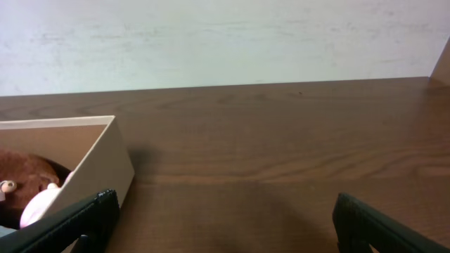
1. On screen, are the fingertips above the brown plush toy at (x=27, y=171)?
no
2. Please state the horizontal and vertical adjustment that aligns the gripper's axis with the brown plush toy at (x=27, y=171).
left: 9.0 inches, down: 3.4 inches
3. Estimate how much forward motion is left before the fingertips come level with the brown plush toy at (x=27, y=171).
5.6 inches
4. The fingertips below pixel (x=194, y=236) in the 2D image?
no
